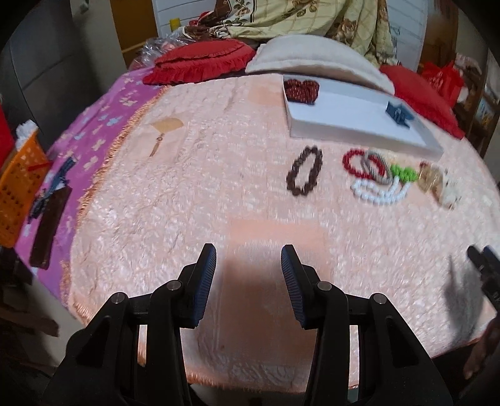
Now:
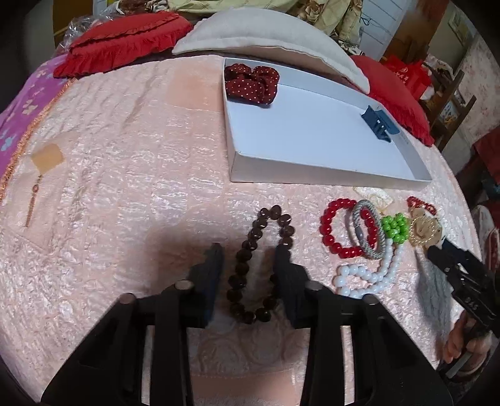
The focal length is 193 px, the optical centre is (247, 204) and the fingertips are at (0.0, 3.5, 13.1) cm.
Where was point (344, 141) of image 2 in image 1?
[366, 124]
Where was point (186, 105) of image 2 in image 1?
[262, 103]
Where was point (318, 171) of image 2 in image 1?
[344, 132]
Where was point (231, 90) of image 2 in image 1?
[288, 94]
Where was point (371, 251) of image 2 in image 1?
[379, 178]
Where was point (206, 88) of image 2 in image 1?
[273, 94]
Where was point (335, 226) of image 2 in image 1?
[352, 161]
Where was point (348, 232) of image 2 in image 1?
[362, 165]
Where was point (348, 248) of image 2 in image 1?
[361, 173]
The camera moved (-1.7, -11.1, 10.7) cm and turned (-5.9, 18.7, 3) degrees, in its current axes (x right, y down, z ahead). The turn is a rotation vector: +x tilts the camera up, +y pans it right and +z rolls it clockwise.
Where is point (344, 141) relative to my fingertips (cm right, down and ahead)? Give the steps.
Match in image 1: (366, 124)
Lens distortion: too large to triangulate
Estimated depth ≈ 22.2 cm
Right of the camera ≈ 12.7 cm
Down from the camera ≈ -8.3 cm
From the fingertips = (right, down, depth) - fingertips = (12.7, -8.3, 22.2) - (0.0, 3.5, 13.1) = (12.7, -11.8, 9.1) cm
Between the fingers? no
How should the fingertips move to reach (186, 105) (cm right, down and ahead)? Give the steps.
Match in image 1: (262, 103)
Lens distortion: too large to triangulate
Estimated depth ≈ 19.1 cm
Right of the camera ≈ -7.0 cm
Down from the camera ≈ -11.3 cm
From the fingertips = (right, down, depth) - fingertips = (-7.0, -11.3, 19.1) - (0.0, 3.5, 13.1) = (-7.0, -14.8, 6.0) cm
Between the fingers? no
